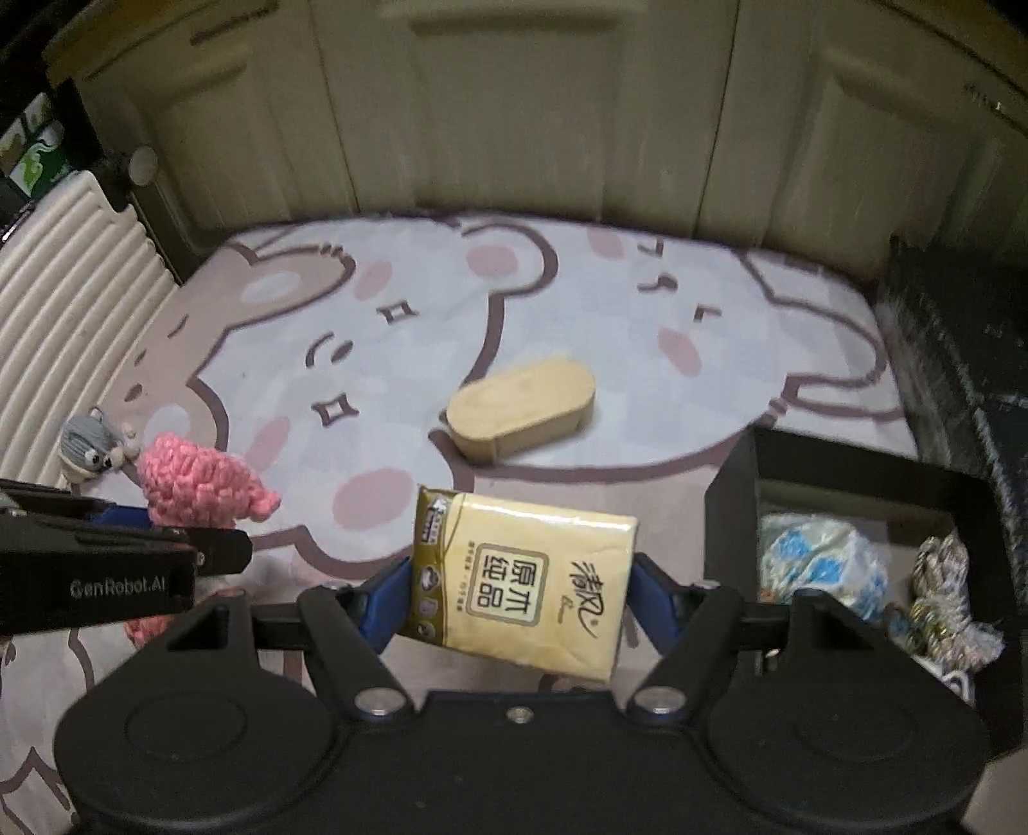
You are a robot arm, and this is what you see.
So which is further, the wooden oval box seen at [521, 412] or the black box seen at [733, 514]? the wooden oval box
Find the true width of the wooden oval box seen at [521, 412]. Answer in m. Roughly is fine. about 0.05 meters
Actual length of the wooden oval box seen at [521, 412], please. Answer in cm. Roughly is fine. about 9 centimeters
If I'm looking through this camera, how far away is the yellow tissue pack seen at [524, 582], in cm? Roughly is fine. about 12 centimeters
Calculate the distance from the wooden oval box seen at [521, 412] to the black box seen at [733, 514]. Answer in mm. about 129 millimeters
